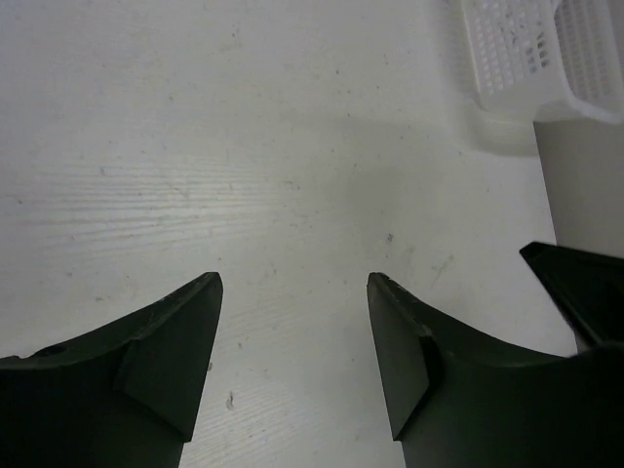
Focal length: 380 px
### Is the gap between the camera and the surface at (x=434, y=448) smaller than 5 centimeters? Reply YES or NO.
NO.

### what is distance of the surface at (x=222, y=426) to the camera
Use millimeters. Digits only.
244

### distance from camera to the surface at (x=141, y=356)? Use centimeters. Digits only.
8.1

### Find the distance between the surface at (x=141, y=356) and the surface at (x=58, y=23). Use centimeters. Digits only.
22.9

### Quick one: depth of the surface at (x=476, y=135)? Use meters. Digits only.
0.477

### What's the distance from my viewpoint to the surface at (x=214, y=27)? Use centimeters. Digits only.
27.7

